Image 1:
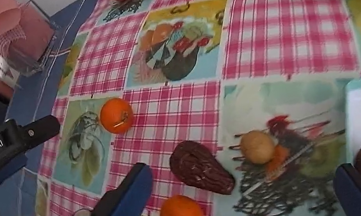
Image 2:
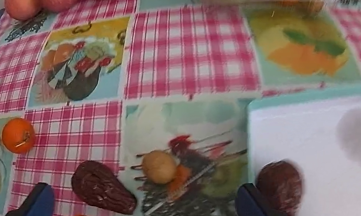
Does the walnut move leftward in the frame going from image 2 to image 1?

no

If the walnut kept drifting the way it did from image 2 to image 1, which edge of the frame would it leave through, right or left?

right

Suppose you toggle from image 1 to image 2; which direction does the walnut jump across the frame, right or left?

left

